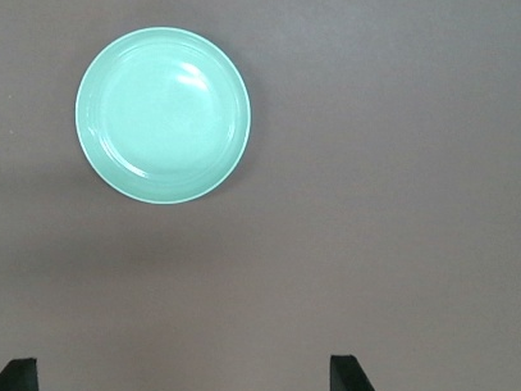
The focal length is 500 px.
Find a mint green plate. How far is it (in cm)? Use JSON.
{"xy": [164, 107], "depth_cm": 57.7}
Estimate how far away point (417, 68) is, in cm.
56.5
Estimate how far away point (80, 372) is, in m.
0.650
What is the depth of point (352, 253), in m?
0.609
